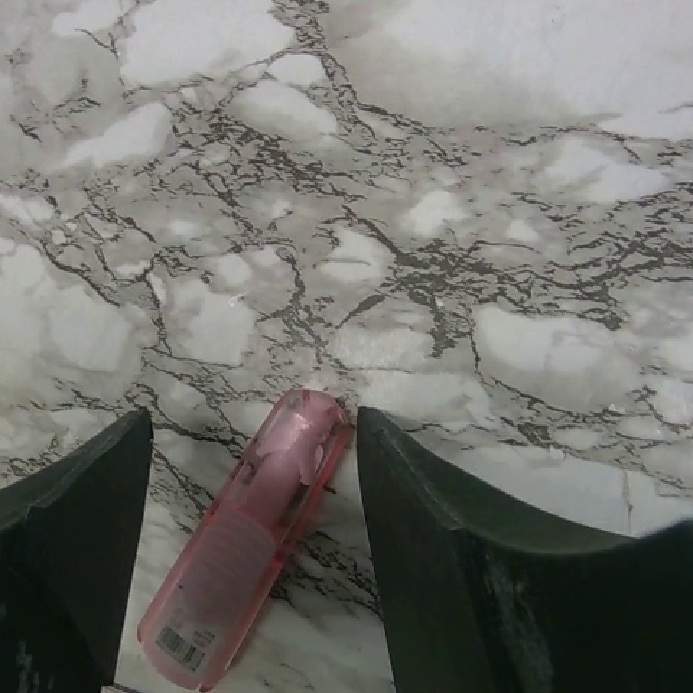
tool tip to the pink translucent case at <241, 562>, distance please
3.5 cm
